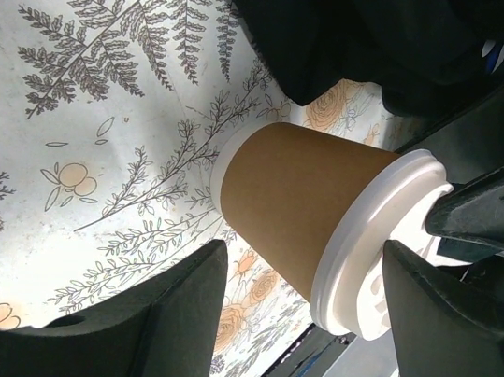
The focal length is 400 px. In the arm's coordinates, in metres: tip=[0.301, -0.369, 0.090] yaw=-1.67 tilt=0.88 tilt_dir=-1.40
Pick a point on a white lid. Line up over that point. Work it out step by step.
White lid: pixel (387, 211)
Spot straight below the gripper: (180, 165)
Error right in the picture ≈ 0.030 m
Error up in the picture ≈ 0.006 m (measured in the arm's xy plane; from this camera angle, the point appears below the landing spot)
Picture right, in the arm's axes = (cos(yaw), sin(yaw)) = (cos(-1.67), sin(-1.67)) = (-0.099, -0.995)
Picture up, in the arm's axes = (-sin(yaw), cos(yaw)) = (0.995, -0.099)
Move = error right · picture right + error up · picture up = 0.030 · (-0.099, -0.995) + 0.006 · (0.995, -0.099) = (0.003, -0.030) m
Target = tip + move = (0.301, -0.369) + (0.003, -0.030) = (0.304, -0.399) m
Length of the move = √(0.003² + (-0.030)²) = 0.030 m
Lined up before the move (within 0.02 m)? 0.030 ≥ 0.02, so no
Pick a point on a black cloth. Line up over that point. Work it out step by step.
Black cloth: pixel (384, 24)
Spot straight below the gripper: (180, 165)
Error right in the picture ≈ 0.075 m
Error up in the picture ≈ 0.059 m
Picture right, in the arm's axes = (cos(yaw), sin(yaw)) = (cos(-1.67), sin(-1.67)) = (-0.099, -0.995)
Picture up, in the arm's axes = (-sin(yaw), cos(yaw)) = (0.995, -0.099)
Move = error right · picture right + error up · picture up = 0.075 · (-0.099, -0.995) + 0.059 · (0.995, -0.099) = (0.051, -0.080) m
Target = tip + move = (0.301, -0.369) + (0.051, -0.080) = (0.352, -0.449) m
Length of the move = √(0.051² + (-0.080)²) = 0.095 m
Lined up before the move (within 0.02 m)? 0.095 ≥ 0.02, so no
